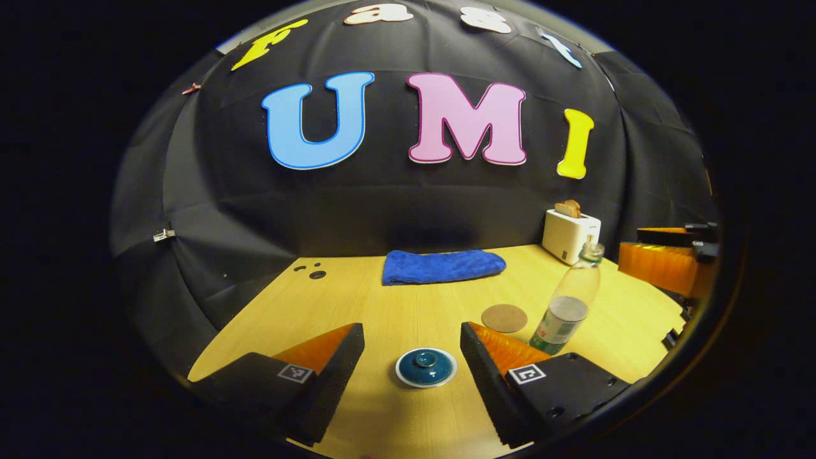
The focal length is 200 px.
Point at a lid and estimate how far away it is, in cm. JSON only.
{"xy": [426, 364], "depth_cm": 20.8}
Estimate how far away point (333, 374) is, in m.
0.076
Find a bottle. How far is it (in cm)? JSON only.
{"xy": [574, 297], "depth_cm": 16.8}
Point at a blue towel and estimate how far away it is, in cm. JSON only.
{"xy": [412, 268], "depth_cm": 56.6}
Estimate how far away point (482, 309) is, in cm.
38.8
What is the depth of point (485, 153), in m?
0.521
